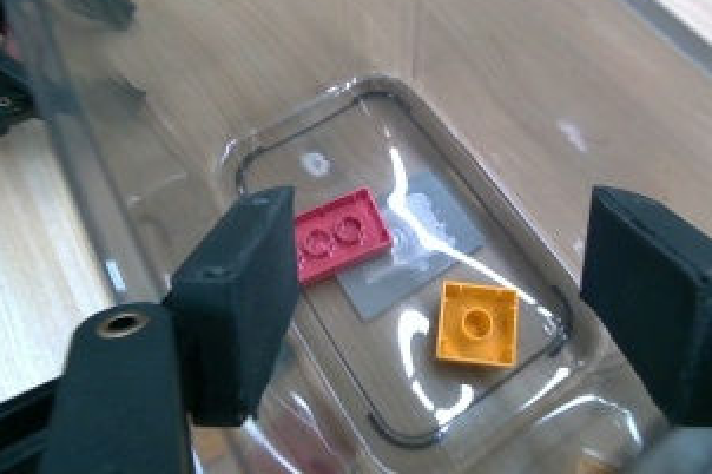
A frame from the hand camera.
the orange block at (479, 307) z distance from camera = 8.9 inches
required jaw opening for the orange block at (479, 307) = 1.3 inches
